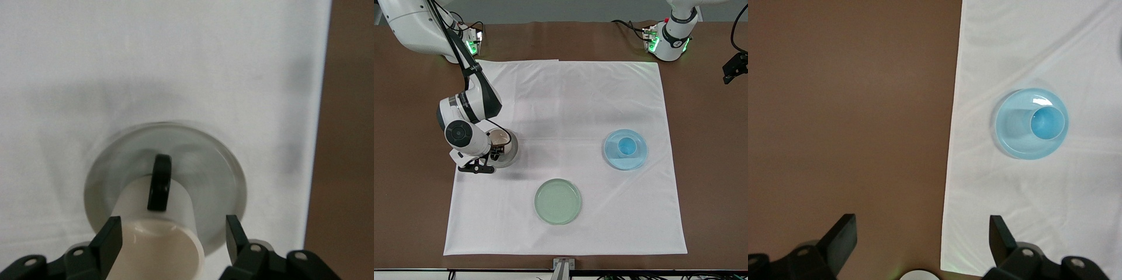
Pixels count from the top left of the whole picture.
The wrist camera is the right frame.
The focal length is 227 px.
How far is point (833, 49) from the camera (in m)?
0.59
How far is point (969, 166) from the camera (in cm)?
61.9
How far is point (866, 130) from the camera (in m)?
0.62
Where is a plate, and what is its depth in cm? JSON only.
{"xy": [1011, 130], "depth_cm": 59.1}
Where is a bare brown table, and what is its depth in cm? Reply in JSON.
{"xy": [924, 234], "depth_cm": 66.0}
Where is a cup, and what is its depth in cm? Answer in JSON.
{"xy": [1047, 122], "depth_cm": 55.2}
